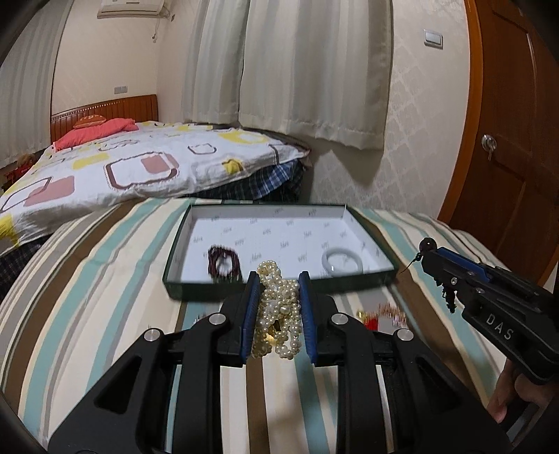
How far into the scene is the surface at (218,238), counting from the camera? Report lengths in mm. Reply in plain English. 359 millimeters or so.
How far into the scene is the surface at (108,142), counting from the camera? Report lengths in mm. Reply in plain English. 964 millimeters or so.
How far into the scene is the surface at (202,257), counting from the camera? Report lengths in mm. Reply in plain English. 312 millimeters or so.
How far into the scene is the surface at (136,76), counting from the camera? Report lengths in mm. Reply in plain English. 1613 millimeters or so.
